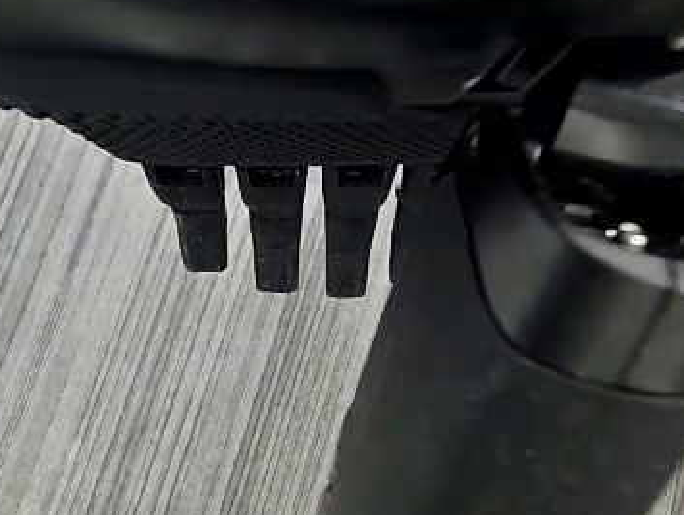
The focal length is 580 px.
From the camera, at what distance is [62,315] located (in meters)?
0.528

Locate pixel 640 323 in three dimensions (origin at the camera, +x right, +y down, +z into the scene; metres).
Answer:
(0.026, 0.006, 0.052)

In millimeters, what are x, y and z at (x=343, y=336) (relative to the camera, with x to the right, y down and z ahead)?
(1, 76, 563)

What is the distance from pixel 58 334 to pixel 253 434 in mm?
202

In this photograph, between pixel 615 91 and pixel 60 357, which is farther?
pixel 60 357

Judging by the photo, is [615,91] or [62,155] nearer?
[615,91]

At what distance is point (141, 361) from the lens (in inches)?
20.90

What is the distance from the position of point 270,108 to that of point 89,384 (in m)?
0.529

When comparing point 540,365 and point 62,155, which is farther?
point 62,155

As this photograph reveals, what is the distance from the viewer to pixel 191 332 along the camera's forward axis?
543mm

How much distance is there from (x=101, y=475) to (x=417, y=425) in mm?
527

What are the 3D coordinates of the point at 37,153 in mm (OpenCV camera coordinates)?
(-293, -100, 550)

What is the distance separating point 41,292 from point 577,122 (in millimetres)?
562

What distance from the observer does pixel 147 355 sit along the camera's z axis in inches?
20.98

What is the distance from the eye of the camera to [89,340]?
52.7cm

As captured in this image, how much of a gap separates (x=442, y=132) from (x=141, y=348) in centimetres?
51.5

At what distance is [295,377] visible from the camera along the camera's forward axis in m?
0.550

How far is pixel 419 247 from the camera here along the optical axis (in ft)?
0.214

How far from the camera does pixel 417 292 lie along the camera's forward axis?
65 millimetres

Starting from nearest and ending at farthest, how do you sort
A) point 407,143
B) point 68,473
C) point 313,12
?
point 313,12 < point 407,143 < point 68,473

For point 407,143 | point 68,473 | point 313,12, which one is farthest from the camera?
point 68,473

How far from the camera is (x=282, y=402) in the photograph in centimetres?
54.3

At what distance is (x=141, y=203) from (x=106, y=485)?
26.0 centimetres
